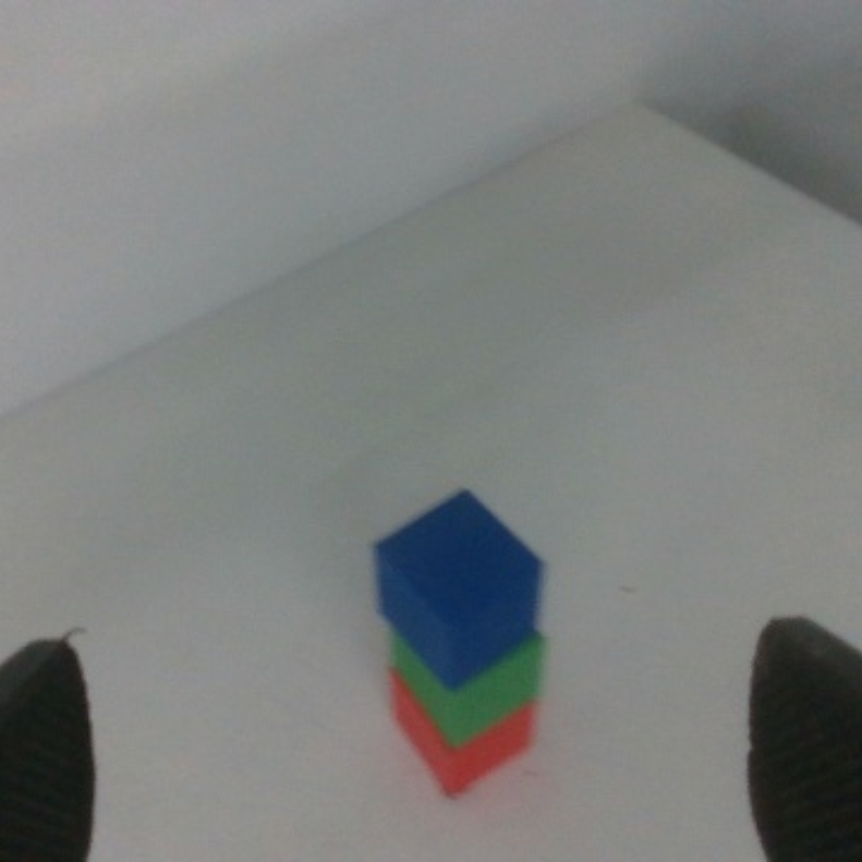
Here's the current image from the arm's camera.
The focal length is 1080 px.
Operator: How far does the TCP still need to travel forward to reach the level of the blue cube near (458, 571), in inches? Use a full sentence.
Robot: Measured along the approach axis, the fingertips are short of the blue cube near (458, 571) by 10.9 in.
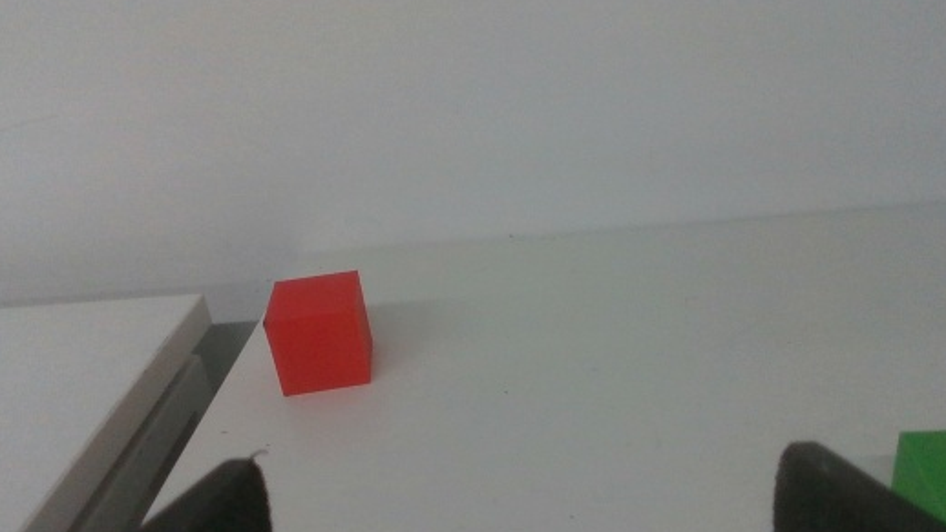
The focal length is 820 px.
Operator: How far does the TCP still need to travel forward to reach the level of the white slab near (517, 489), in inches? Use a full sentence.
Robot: Measured along the approach axis, the fingertips are short of the white slab near (517, 489) by 9.1 in.
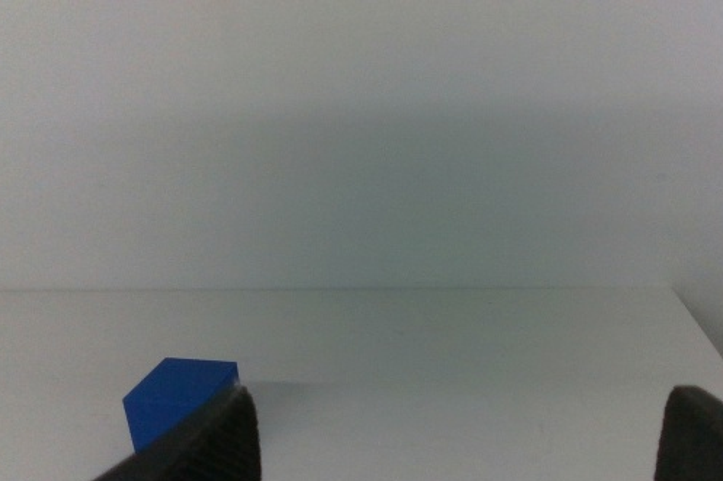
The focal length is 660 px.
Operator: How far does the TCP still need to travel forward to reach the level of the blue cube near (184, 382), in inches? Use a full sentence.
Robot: Measured along the approach axis, the fingertips are short of the blue cube near (184, 382) by 10.1 in.
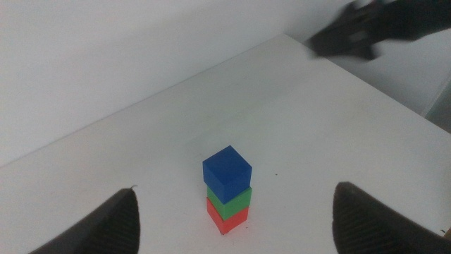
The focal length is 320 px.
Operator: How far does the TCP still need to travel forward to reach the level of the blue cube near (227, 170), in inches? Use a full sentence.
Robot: Measured along the approach axis, the fingertips are short of the blue cube near (227, 170) by 11.1 in.
